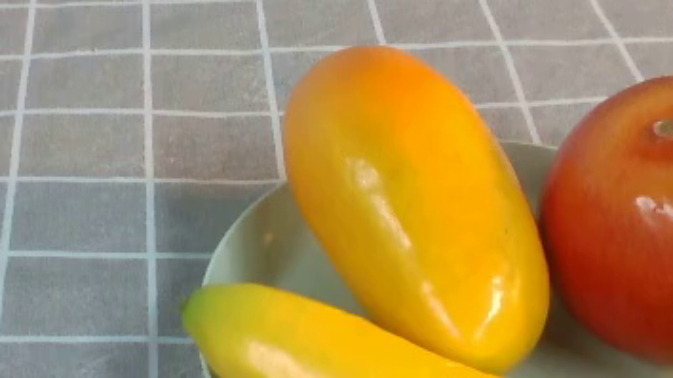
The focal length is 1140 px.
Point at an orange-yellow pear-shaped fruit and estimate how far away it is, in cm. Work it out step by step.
Location: (405, 185)
Edge pixels: (335, 265), (505, 156)
Size in pixels = sqrt((505 - 335)^2 + (265 - 156)^2) = 202 px
Physical size ≈ 6.0 cm
Depth = focal length * physical size / size in pixels = 1140 * 6.0 / 202 = 33.9 cm
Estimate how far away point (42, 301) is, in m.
0.39
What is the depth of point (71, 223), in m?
0.41
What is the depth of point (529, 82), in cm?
48.1
